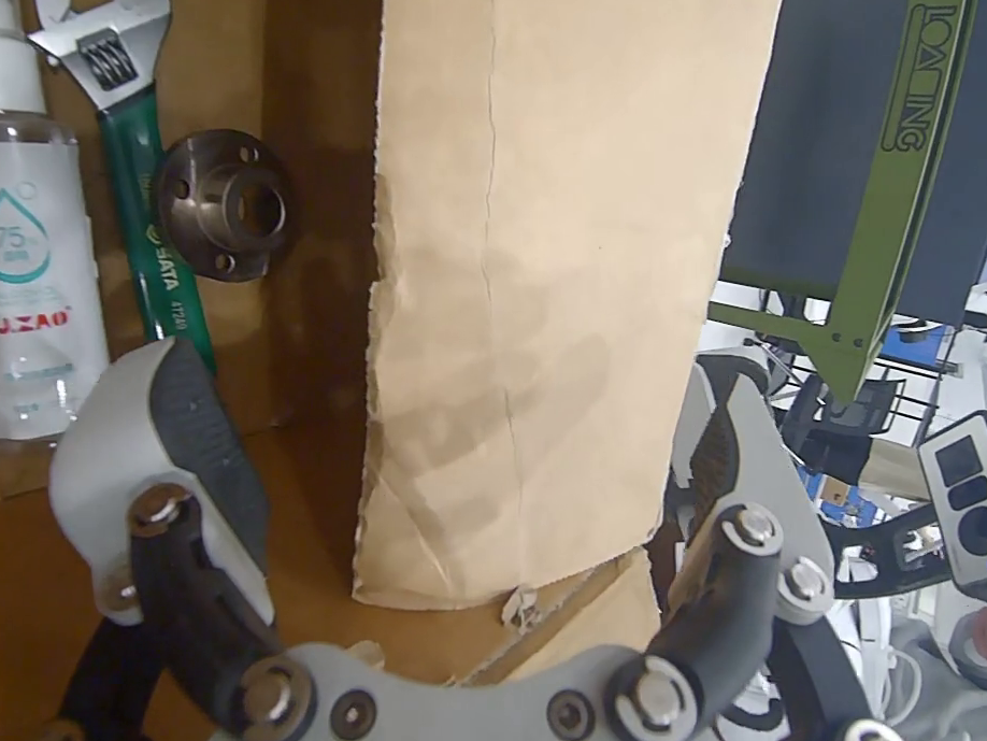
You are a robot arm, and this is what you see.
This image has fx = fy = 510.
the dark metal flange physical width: 46 mm.
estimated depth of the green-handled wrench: 165 mm.
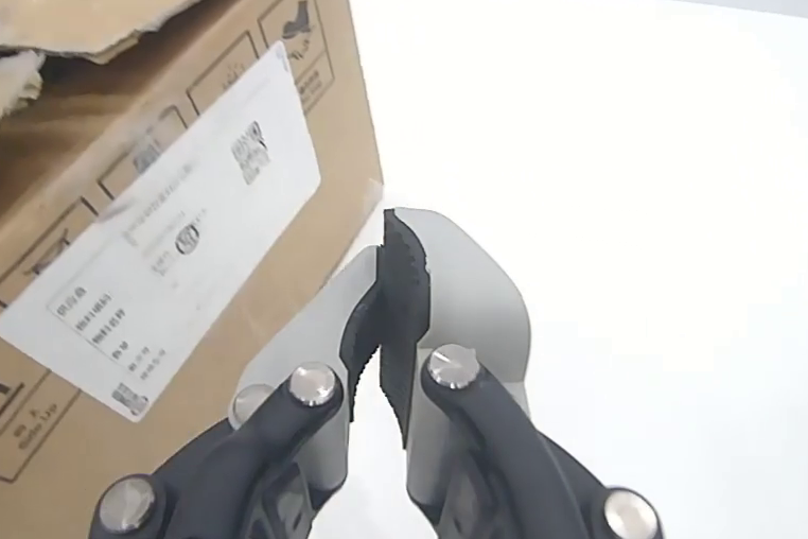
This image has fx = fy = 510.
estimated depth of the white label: 165 mm.
